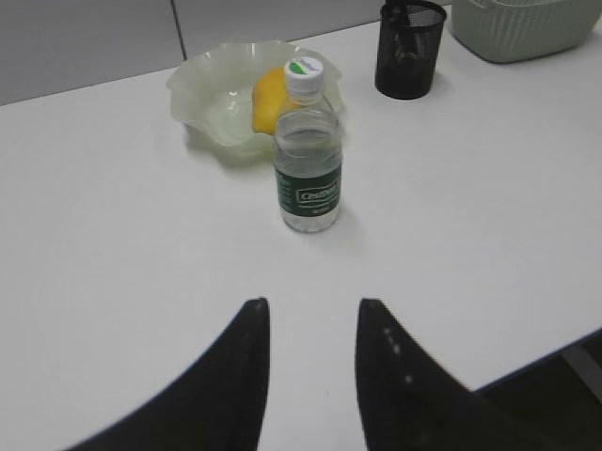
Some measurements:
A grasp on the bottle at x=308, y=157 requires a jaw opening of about 57 millimeters.
